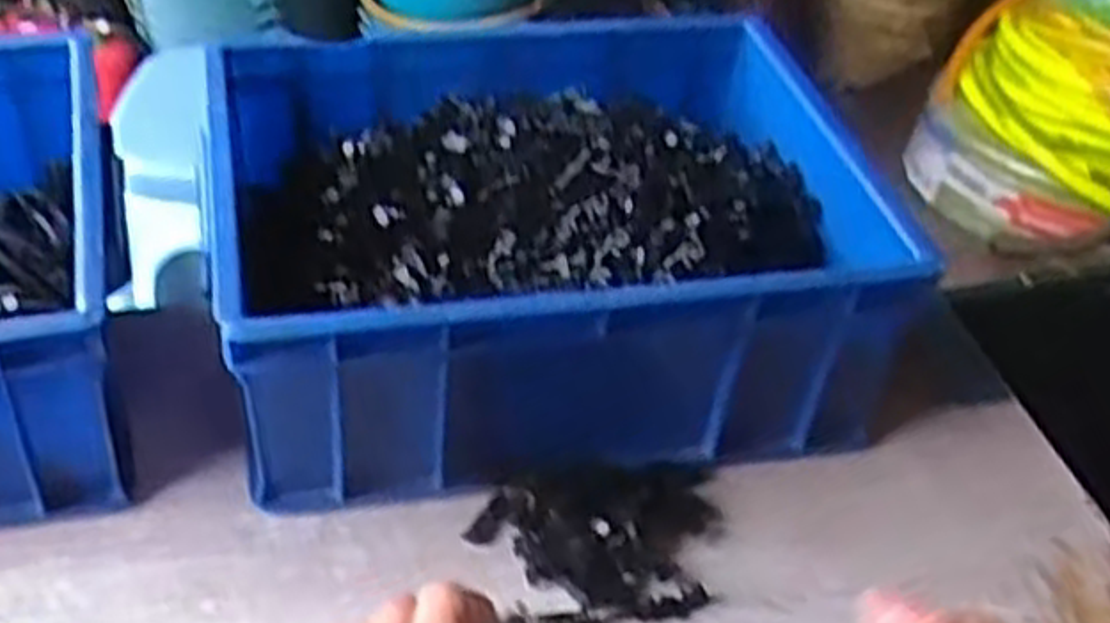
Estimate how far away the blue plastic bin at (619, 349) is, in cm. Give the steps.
Opposite edges: (210, 312), (940, 257)
Real span: about 40.9 cm
Span in pixels = sqrt((940 - 210)^2 + (312 - 257)^2) = 732 px
Focal length: about 1200 px
Depth = focal length * real span / span in pixels = 1200 * 40.9 / 732 = 67.0 cm
